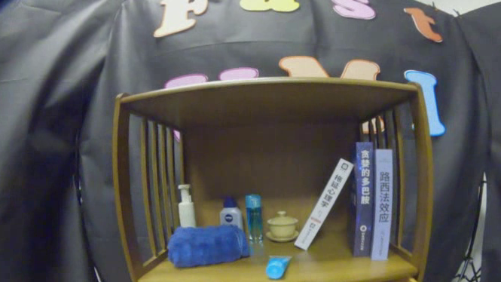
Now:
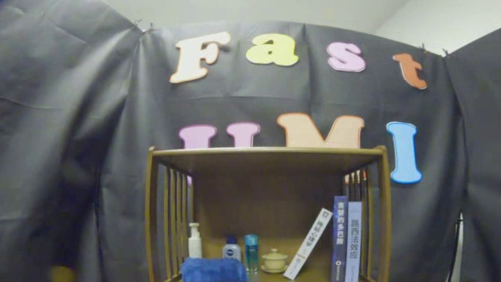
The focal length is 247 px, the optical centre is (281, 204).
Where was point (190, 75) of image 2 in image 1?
[176, 27]
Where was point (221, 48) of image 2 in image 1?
[210, 0]
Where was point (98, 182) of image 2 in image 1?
[77, 151]
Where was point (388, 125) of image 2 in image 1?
[406, 73]
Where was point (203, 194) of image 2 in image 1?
[194, 151]
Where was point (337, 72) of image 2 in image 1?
[345, 19]
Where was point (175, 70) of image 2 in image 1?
[159, 25]
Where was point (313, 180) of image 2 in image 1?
[325, 129]
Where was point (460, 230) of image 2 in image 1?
[483, 193]
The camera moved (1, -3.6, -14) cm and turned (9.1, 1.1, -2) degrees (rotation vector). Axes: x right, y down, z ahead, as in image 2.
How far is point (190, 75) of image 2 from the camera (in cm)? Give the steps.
Same point in image 1: (176, 27)
Lens distortion: too large to triangulate
Estimated depth ≈ 88.2 cm
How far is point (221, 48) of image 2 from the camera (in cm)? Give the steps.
Same point in image 1: (210, 0)
Lens distortion: too large to triangulate
Estimated depth ≈ 90.4 cm
